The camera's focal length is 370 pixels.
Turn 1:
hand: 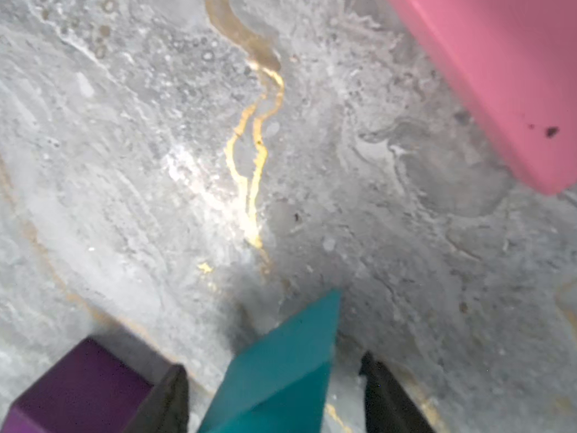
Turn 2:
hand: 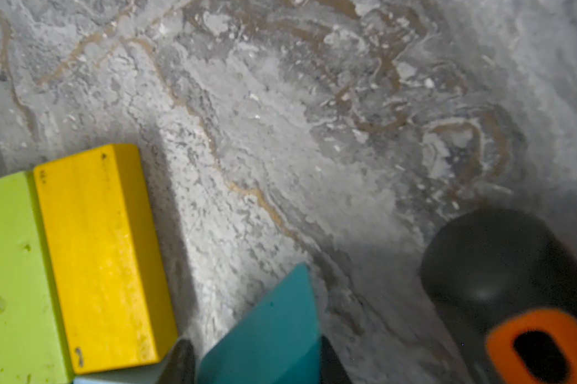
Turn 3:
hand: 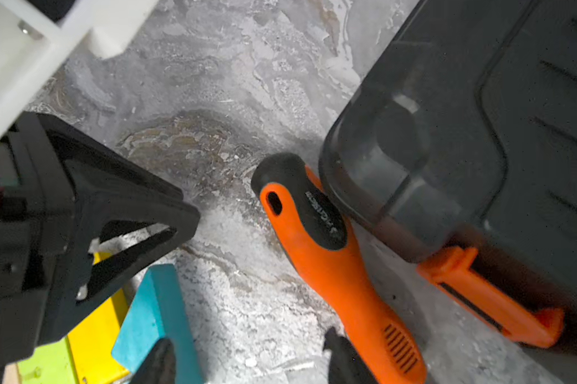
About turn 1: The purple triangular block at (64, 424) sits 5.9 centimetres from the gripper's fingertips.
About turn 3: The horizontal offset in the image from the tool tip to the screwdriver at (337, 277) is 3.5 centimetres right.
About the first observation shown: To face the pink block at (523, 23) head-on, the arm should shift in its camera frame up.
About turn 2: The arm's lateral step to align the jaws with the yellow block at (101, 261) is 4.4 centimetres left.
